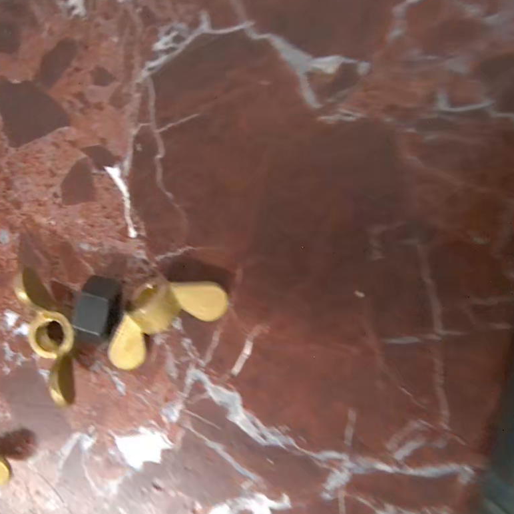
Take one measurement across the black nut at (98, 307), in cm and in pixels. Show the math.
Real size ≈ 2.3 cm
Opposite edges: (87, 342), (108, 278)
Size in the image = sqrt((108 - 87)^2 + (342 - 278)^2) = 67 px
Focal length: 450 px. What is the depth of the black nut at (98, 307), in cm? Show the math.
Distance from the camera = focal length * real size / size in the image = 450 * 2.3 / 67 = 15.4 cm
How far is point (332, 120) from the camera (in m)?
0.16
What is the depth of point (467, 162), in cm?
16.0
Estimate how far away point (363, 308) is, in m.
0.17
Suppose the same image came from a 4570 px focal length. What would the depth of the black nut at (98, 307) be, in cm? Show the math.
Distance from the camera = focal length * real size / size in the image = 4570 * 2.3 / 67 = 156.9 cm
